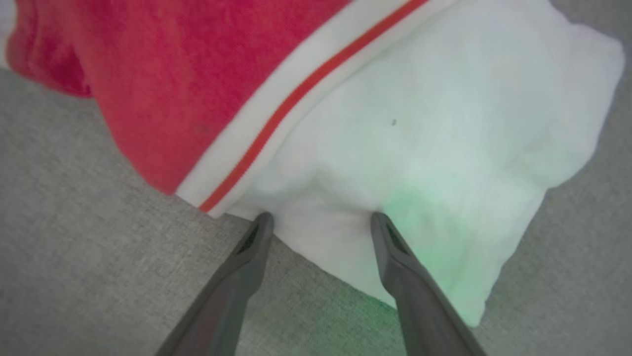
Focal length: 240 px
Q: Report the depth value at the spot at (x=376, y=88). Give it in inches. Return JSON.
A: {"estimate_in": 3.5}
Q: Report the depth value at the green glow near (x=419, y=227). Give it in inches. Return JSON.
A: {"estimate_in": 3.9}
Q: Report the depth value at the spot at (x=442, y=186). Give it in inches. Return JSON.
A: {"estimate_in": 3.8}
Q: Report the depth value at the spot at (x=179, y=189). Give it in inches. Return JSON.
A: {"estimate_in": 3.4}
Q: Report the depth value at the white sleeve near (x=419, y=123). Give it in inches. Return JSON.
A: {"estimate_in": 3.6}
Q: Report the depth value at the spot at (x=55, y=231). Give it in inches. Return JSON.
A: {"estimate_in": 3.5}
